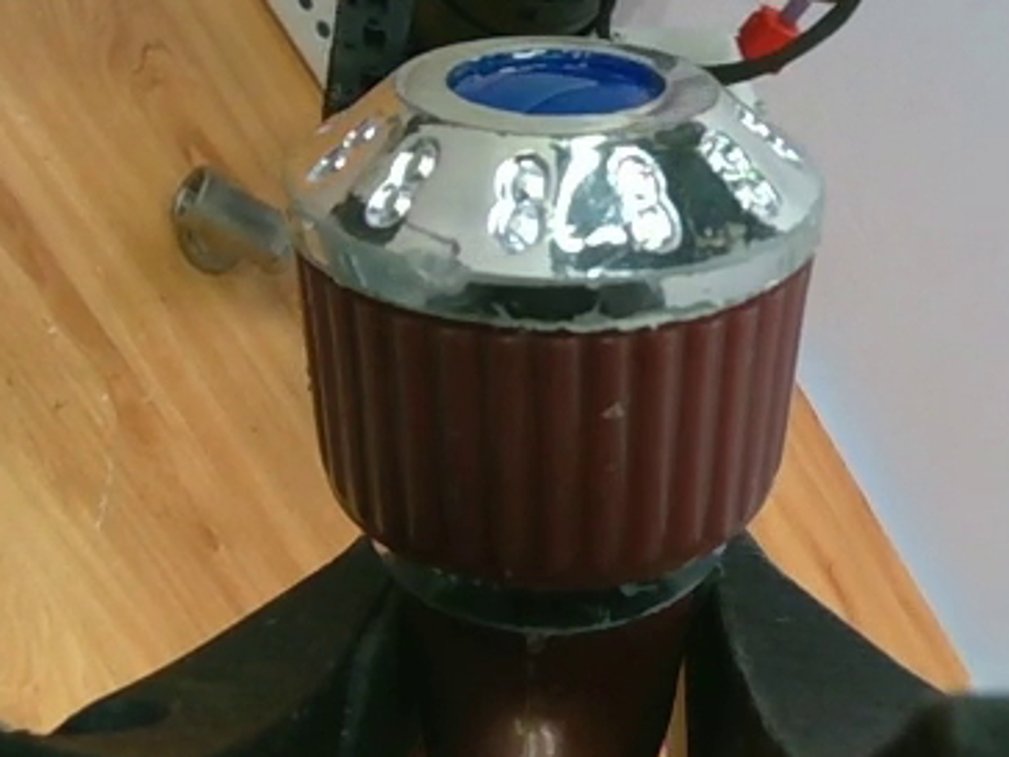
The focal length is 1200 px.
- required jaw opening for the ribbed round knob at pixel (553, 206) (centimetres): 3
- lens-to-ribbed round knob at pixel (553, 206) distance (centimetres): 7
